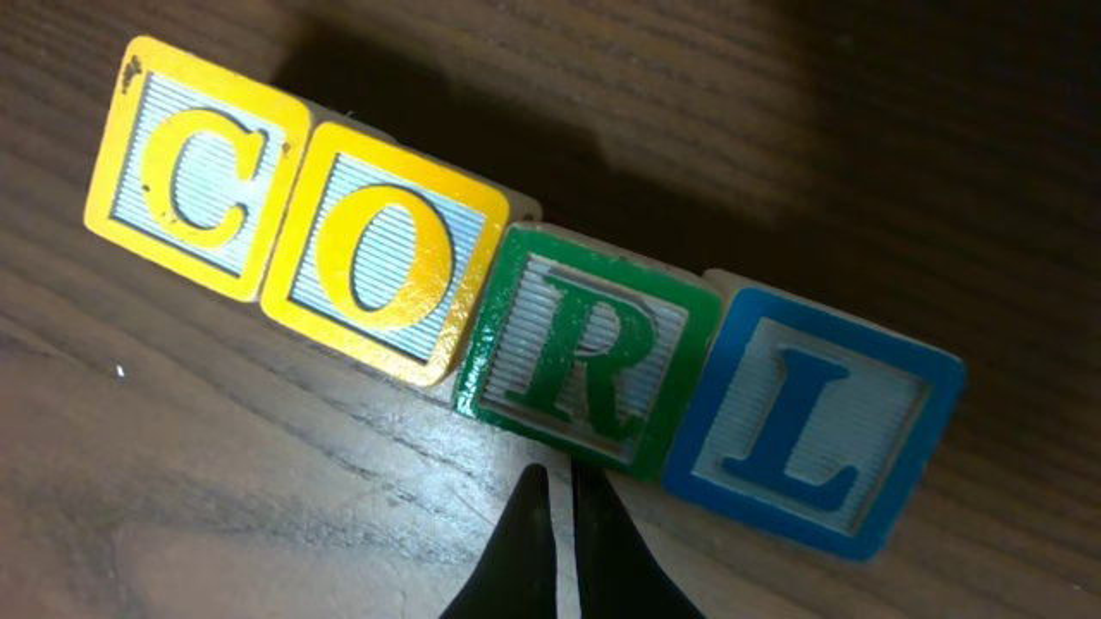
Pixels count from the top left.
Suppose the picture is mirrored left-to-right. Is the yellow-faced cube at column 209, row 131 then to the right or left of the block at column 819, row 411?
right

In the camera image, is it false that the block at column 819, row 411 isn't on the yellow-faced cube at column 209, row 131's left?
no

